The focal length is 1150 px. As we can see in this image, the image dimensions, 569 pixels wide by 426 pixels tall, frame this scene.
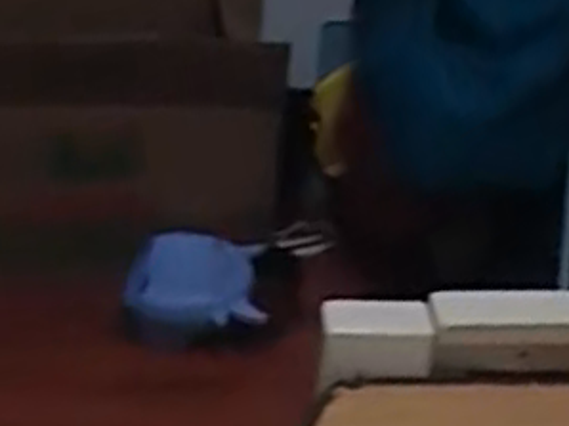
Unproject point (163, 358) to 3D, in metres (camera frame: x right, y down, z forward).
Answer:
(-0.175, 0.210, 1.696)

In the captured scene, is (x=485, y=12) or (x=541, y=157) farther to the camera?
(x=541, y=157)

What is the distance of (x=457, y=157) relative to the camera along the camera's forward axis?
158.9 centimetres

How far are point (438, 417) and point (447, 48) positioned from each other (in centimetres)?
66.9

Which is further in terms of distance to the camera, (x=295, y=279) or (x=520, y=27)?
(x=295, y=279)

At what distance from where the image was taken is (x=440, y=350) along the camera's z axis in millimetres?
1031

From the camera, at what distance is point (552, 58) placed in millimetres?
1521

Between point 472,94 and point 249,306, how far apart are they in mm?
447

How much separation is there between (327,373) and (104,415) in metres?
0.64

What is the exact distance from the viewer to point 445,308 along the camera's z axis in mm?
1045

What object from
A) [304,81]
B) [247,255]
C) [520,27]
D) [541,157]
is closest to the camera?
[520,27]

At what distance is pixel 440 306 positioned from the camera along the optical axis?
3.441 feet

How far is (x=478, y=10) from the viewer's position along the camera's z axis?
1494mm

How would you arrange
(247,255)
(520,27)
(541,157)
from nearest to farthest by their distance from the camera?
(520,27) < (541,157) < (247,255)

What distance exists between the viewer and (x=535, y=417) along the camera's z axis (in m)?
1.02

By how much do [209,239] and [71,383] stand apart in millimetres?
302

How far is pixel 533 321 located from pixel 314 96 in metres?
0.97

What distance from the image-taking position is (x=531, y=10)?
1.47 meters

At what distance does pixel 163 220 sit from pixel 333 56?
42.7 cm

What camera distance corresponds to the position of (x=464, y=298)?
104.2 cm

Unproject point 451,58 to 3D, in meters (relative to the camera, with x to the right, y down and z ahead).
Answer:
(0.225, -0.208, 1.541)

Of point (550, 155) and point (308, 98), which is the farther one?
point (308, 98)

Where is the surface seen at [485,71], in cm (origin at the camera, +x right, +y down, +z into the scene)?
(27.0, -18.9, 153.2)
